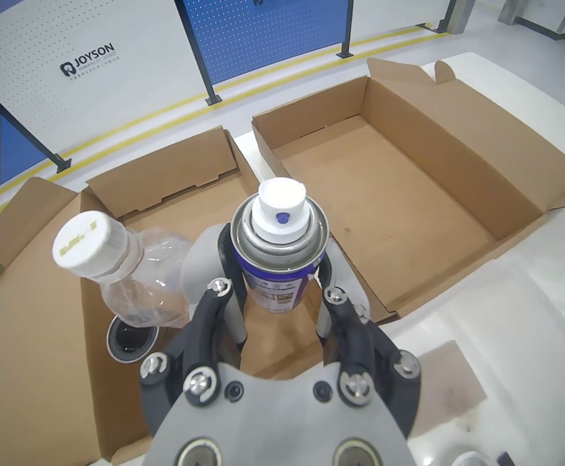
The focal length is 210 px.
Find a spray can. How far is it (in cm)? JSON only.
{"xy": [279, 230], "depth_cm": 8.8}
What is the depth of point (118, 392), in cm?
18.6
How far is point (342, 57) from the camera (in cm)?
212.2
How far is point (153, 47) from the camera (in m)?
1.50
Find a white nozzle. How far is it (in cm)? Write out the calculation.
Position in the image: (279, 211)
Edges: (280, 177), (280, 243)
Span in pixels = 243 - 177 = 66 px
Physical span ≈ 2.8 cm
Depth = focal length * physical span / span in pixels = 210 * 2.8 / 66 = 8.9 cm
